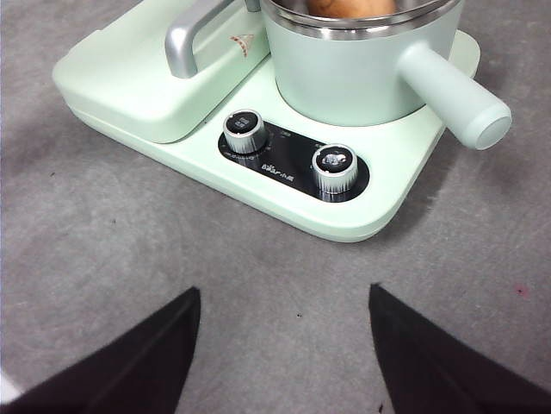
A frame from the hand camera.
Query: Is point column 330, row 289 nearer to the point the photo was taken from than point column 213, row 222?
[1] No
[2] Yes
Result: 2
Query: Is point column 293, row 398 nearer to the point the photo was taken from than the grey bench at column 259, row 276?
[1] Yes
[2] No
Result: 1
Query: Is point column 75, row 267 nearer to the point the photo was taken from than point column 362, row 80?
[1] No
[2] Yes
Result: 1
Query: Please determine how far apart point column 362, row 80 and the grey bench at column 259, row 276 are.
[1] 100 mm
[2] 170 mm
Result: 2
